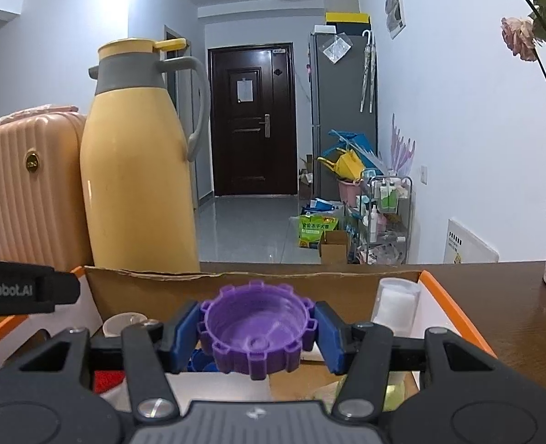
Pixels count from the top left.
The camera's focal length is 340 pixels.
- What is the distance between the camera and the spot at pixel (386, 29)?
- 2.07 m.
- Which is closer to the camera if you compare the spot at pixel (515, 123) and the spot at pixel (181, 76)?
- Closer: the spot at pixel (515, 123)
- which is deeper the spot at pixel (446, 90) or the spot at pixel (31, 30)
- My answer is the spot at pixel (31, 30).
- How far back from the lens is the spot at pixel (414, 237)?
- The camera is 1.79 m from the spot at pixel (414, 237).
- Please report the distance between the lens and the spot at pixel (280, 155).
- The depth is 4.49 m.
- Distance from the spot at pixel (414, 237) to the spot at pixel (446, 90)?
- Just about 0.84 m.
